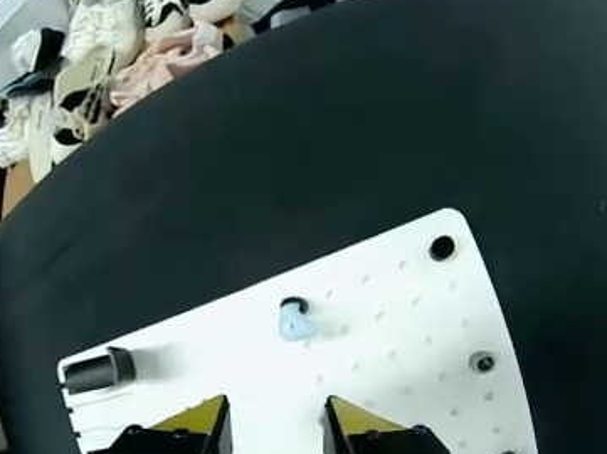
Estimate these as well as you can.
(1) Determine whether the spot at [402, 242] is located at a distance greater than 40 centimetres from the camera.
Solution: no
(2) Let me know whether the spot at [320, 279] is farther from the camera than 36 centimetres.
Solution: no
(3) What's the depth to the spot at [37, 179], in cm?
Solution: approximately 62 centimetres
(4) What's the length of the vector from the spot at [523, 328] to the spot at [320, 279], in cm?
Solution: approximately 12 centimetres
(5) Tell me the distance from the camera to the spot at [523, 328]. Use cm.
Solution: approximately 16 centimetres
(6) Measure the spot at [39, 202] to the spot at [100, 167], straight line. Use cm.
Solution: approximately 9 centimetres
